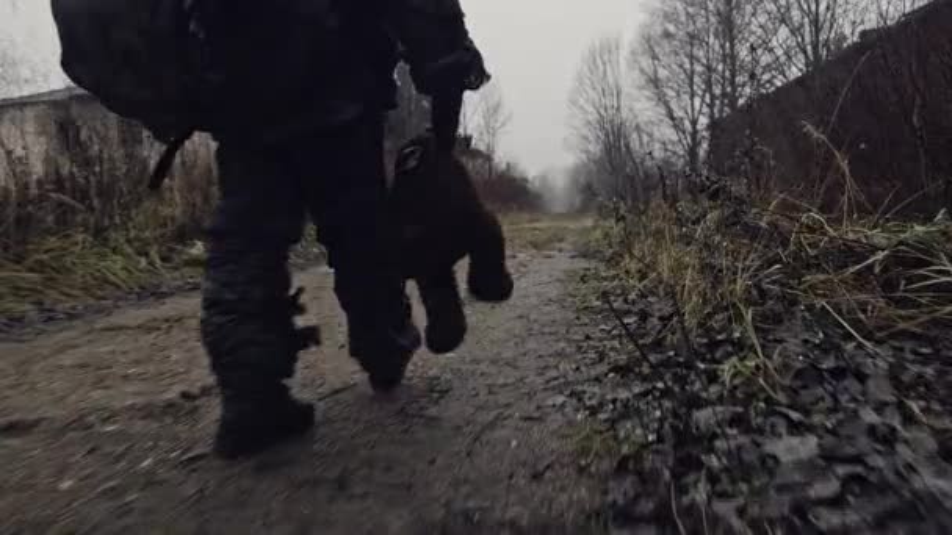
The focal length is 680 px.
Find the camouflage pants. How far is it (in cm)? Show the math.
Pixel: (274, 230)
Edge pixels: (252, 393), (343, 127)
Apparent size = sqrt((343 - 252)^2 + (393 - 127)^2) = 281 px
True size: about 70.0 cm
Distance = focal length * true size / apparent size = 680 * 70.0 / 281 = 169.4 cm
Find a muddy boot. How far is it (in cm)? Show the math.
Pixel: (260, 423)
Edge pixels: (215, 437), (312, 405)
Apparent size = sqrt((312 - 215)^2 + (437 - 405)^2) = 102 px
True size: about 23.6 cm
Distance = focal length * true size / apparent size = 680 * 23.6 / 102 = 157.3 cm
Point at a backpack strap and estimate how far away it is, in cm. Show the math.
Pixel: (166, 161)
Edge pixels: (151, 190), (193, 130)
Apparent size = sqrt((193 - 151)^2 + (190 - 130)^2) = 73 px
True size: about 19.1 cm
Distance = focal length * true size / apparent size = 680 * 19.1 / 73 = 177.9 cm
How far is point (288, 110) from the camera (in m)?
1.687
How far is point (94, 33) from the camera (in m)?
1.473
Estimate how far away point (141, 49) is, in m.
1.476
